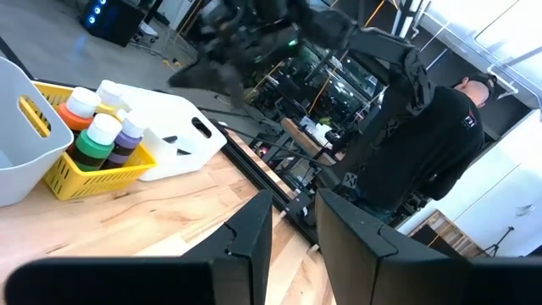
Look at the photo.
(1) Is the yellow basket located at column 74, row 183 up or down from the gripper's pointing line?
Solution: down
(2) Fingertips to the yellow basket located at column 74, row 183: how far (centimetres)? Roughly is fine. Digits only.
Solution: 27
